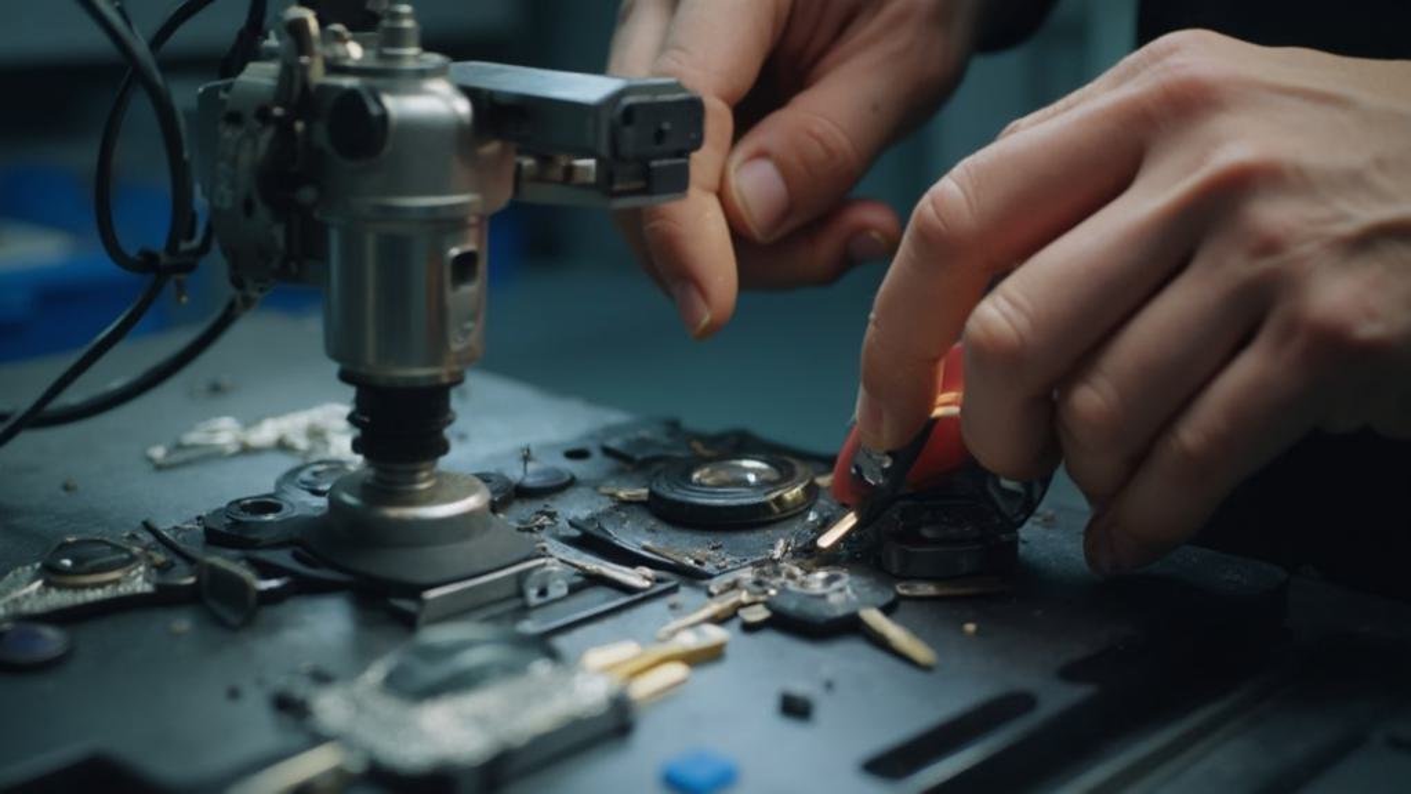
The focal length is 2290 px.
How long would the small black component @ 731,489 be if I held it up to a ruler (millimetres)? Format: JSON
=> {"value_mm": 38}
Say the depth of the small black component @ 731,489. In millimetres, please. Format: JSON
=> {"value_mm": 518}
